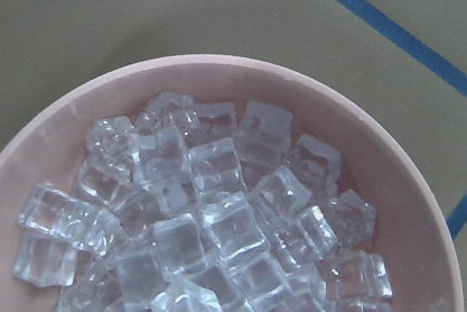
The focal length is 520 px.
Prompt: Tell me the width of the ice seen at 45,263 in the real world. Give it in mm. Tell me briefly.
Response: Probably around 28 mm.

